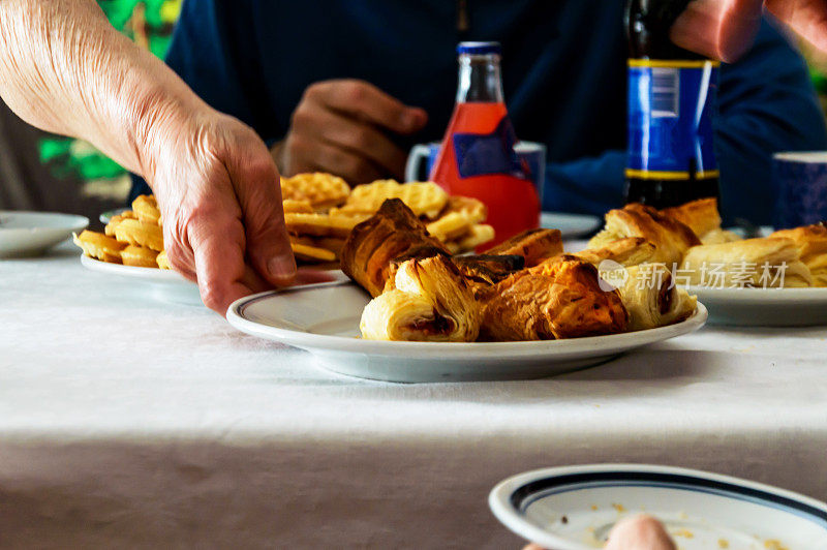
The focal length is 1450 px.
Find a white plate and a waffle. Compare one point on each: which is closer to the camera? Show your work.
White plate: at (417, 361), depth ≈ 68.2 cm
Waffle: at (394, 189), depth ≈ 101.3 cm
Compare the depths: 68.2 < 101.3
Answer: white plate
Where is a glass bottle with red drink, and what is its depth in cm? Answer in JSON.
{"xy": [486, 146], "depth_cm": 107.0}
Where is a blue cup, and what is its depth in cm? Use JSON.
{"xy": [433, 151], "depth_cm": 117.0}
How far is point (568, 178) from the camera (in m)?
1.47
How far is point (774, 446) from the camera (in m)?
0.64
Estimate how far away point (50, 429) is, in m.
0.64
